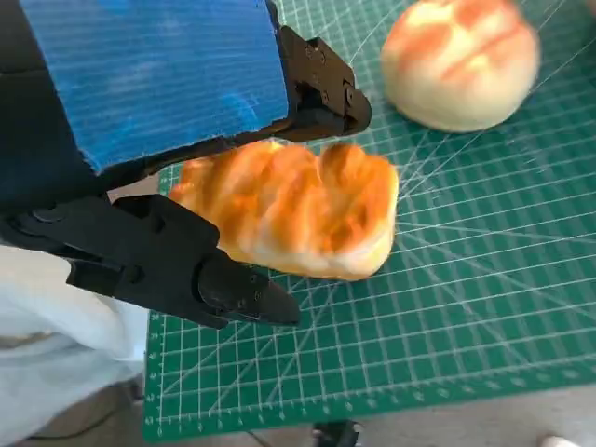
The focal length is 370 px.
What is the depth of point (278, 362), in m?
0.167
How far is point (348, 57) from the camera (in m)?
0.243
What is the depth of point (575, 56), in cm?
20.4
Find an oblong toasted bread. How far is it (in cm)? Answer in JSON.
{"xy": [298, 209], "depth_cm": 13.7}
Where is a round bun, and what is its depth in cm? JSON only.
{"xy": [461, 60], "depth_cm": 16.9}
